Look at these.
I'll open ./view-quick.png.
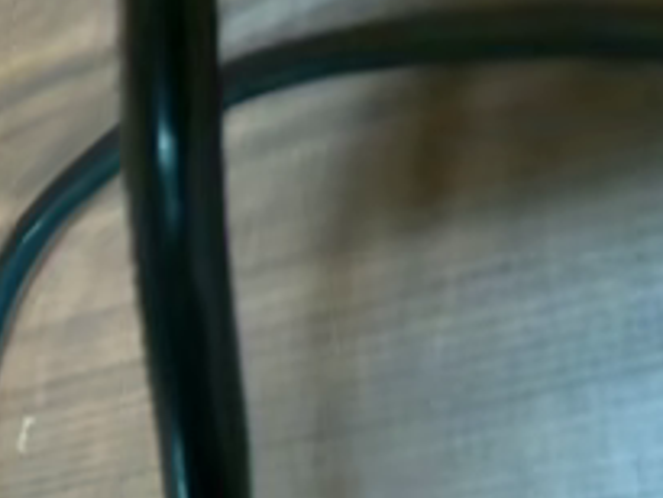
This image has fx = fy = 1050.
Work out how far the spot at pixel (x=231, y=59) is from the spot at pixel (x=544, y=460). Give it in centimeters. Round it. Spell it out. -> Six centimetres
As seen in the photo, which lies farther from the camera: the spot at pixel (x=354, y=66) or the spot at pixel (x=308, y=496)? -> The spot at pixel (x=308, y=496)
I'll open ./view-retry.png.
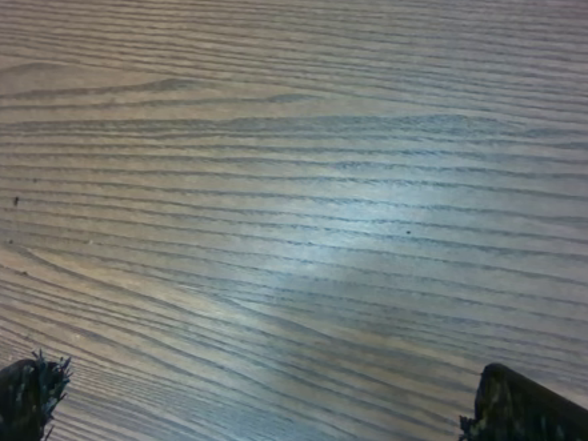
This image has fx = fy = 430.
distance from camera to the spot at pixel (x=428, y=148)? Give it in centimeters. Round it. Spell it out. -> Twenty-three centimetres
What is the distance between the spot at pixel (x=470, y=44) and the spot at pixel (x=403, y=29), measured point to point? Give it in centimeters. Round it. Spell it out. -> Four centimetres
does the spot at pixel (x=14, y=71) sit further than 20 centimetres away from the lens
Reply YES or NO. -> YES
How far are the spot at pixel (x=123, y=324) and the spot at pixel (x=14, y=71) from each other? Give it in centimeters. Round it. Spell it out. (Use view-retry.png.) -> Eighteen centimetres
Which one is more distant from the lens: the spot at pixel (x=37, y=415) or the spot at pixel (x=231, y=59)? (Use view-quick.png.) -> The spot at pixel (x=37, y=415)
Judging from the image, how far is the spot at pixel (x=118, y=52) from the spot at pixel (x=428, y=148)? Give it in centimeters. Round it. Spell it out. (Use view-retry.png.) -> Twenty centimetres
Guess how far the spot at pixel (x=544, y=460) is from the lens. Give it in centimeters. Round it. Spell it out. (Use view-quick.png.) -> Thirteen centimetres
